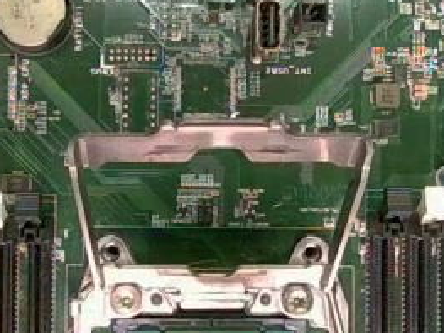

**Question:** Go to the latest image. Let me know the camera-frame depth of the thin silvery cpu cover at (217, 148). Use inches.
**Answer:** 7.4 inches.

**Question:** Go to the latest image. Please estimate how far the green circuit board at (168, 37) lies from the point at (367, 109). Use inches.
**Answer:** About 2.4 inches apart.

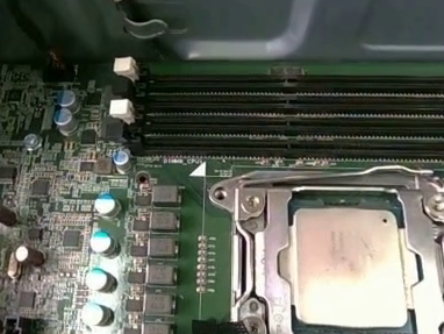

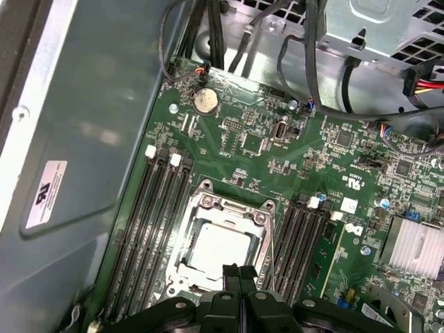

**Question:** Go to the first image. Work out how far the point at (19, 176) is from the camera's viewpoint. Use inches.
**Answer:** About 7.3 inches from the camera.

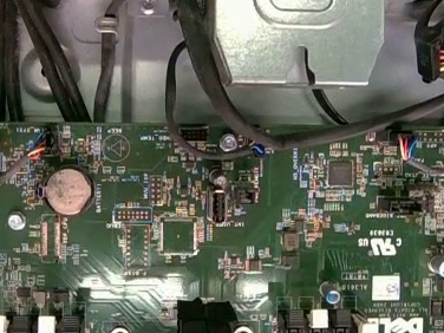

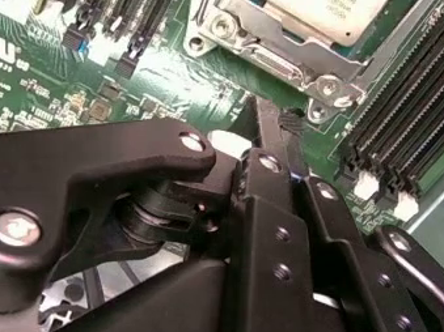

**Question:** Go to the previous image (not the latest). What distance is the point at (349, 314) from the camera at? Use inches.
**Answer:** 8.1 inches, roughly.

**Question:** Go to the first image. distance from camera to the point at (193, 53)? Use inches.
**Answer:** It's roughly 7.4 inches from the lens.

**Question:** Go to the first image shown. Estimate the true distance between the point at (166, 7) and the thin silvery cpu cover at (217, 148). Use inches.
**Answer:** Straight line: 1.7 inches.

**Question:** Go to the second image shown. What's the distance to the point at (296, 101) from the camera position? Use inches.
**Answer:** Close to 7.8 inches.

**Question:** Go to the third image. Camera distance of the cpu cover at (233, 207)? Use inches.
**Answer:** The cpu cover at (233, 207) sits about 8.9 inches away.

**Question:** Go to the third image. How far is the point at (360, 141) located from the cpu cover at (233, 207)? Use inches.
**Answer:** ~4.9 inches

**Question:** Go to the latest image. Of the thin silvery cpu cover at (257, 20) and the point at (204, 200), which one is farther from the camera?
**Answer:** The thin silvery cpu cover at (257, 20) is the farther one.

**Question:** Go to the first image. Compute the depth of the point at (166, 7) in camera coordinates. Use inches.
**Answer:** Estimated at 7.4 inches.

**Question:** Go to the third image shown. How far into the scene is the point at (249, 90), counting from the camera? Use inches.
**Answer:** Roughly 9.2 inches from the viewpoint.

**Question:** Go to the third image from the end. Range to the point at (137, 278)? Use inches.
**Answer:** I'd estimate 9.0 inches.

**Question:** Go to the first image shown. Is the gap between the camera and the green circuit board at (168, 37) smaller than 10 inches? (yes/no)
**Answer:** Yes

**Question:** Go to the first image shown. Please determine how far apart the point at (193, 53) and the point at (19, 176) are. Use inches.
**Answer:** Around 2.4 inches, point to point.

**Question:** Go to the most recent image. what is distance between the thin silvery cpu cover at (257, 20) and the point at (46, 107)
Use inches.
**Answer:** About 3.7 inches apart.

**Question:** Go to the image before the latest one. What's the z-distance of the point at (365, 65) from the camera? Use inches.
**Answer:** It's roughly 5.3 inches from the lens.

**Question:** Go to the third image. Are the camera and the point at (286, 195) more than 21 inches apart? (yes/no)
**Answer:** No

